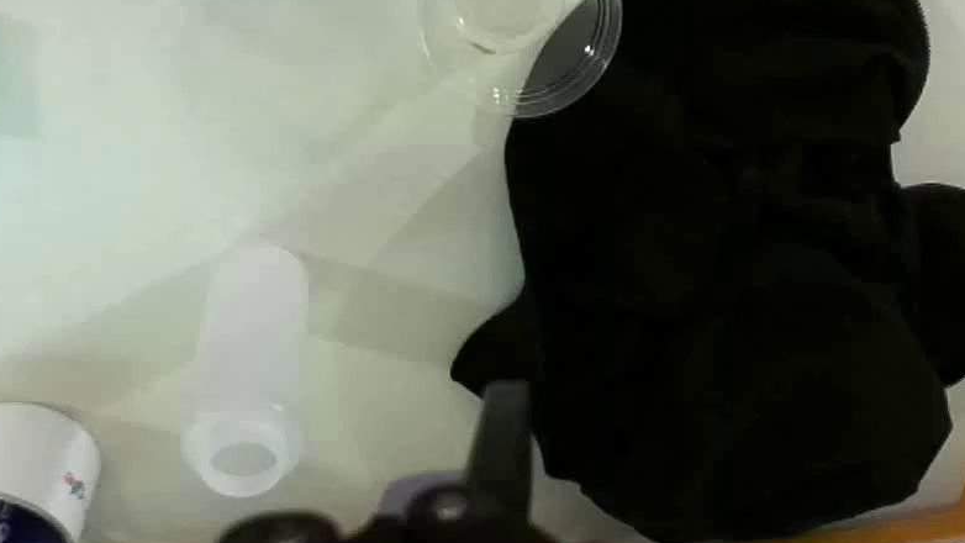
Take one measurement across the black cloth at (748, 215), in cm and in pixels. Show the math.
Actual size ≈ 30.1 cm
Opposite edges: (614, 63), (944, 438)
Apparent size = √((944 - 614)² + (438 - 63)²) = 500 px
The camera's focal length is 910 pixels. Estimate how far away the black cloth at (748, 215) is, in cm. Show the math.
Distance = focal length · actual size / apparent size = 910 · 30.1 / 500 = 54.8 cm
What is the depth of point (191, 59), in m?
0.473
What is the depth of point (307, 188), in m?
0.526
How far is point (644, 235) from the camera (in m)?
0.529
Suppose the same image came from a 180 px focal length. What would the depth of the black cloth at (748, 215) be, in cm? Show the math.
Distance = focal length · actual size / apparent size = 180 · 30.1 / 500 = 10.8 cm
